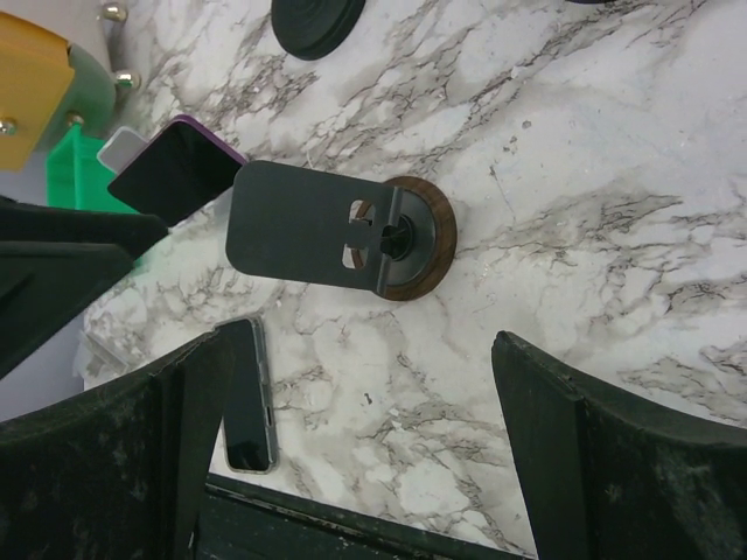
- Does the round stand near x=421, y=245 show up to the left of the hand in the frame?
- no
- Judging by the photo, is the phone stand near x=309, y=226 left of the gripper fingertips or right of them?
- left
